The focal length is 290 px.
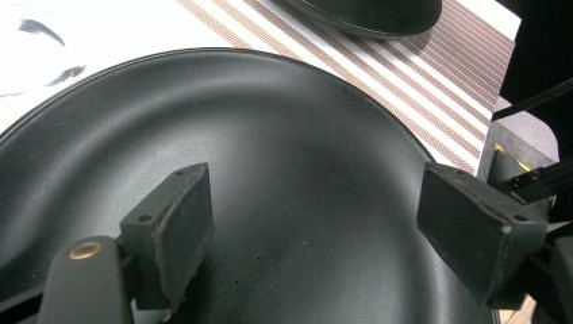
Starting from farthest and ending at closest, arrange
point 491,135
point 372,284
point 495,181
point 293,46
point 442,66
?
point 491,135
point 495,181
point 442,66
point 293,46
point 372,284

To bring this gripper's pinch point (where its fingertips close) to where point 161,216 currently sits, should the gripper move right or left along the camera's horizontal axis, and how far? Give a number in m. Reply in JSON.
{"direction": "left", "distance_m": 0.038}

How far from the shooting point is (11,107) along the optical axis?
0.463 ft

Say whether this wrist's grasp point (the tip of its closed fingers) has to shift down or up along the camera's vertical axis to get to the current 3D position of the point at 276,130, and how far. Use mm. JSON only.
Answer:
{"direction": "up", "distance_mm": 25}

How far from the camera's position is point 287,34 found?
229mm

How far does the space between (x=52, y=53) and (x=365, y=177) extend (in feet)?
0.606

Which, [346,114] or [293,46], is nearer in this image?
[346,114]

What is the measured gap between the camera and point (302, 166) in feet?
0.519

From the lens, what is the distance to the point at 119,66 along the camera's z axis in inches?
5.17

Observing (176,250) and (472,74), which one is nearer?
(176,250)

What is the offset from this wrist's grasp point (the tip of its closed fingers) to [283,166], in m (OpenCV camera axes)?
(-0.012, -0.005, 0.041)

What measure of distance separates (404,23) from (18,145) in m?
0.280

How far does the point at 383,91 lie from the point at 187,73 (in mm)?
156

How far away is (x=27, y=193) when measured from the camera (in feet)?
0.342

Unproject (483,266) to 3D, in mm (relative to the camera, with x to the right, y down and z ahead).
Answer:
(47, 25, 70)

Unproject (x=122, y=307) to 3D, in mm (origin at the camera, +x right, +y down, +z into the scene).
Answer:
(-26, 23, 46)

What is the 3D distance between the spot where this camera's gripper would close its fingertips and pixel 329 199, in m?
0.045

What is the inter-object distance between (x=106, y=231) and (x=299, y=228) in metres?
0.082

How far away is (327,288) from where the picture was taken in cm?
13.4

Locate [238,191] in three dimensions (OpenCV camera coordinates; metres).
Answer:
(-0.023, 0.014, 0.141)

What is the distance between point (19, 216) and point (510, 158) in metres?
1.762

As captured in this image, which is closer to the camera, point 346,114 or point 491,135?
point 346,114

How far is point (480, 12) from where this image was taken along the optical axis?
36.2 centimetres

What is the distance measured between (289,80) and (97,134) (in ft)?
0.322

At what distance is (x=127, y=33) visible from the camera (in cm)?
18.2

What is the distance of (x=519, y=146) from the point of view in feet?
4.994

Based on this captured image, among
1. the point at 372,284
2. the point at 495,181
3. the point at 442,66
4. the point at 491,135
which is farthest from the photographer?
the point at 491,135
